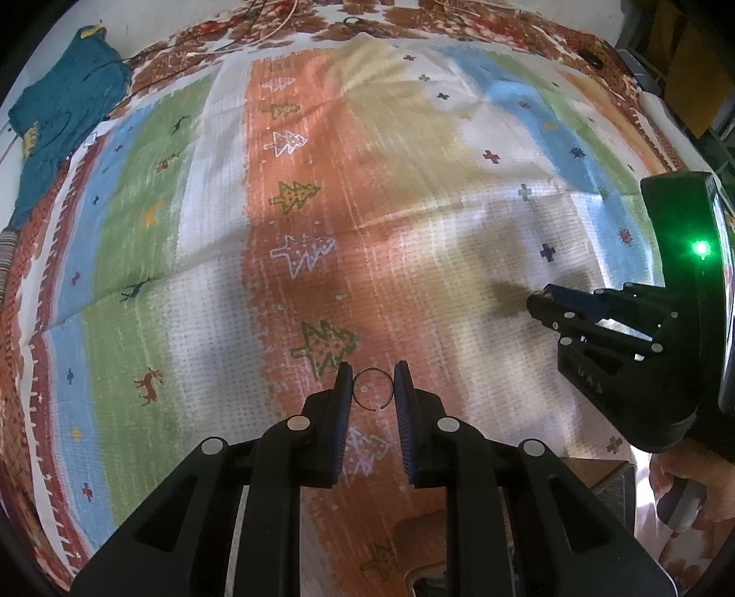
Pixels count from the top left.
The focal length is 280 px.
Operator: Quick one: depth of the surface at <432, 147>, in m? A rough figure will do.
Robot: 0.23 m
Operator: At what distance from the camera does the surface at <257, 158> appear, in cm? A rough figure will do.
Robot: 22 cm
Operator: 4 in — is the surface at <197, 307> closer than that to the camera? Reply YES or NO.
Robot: NO
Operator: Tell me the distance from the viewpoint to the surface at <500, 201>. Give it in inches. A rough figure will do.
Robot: 8 in
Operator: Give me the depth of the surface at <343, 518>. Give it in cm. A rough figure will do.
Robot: 13 cm
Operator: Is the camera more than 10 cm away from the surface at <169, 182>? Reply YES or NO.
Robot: YES
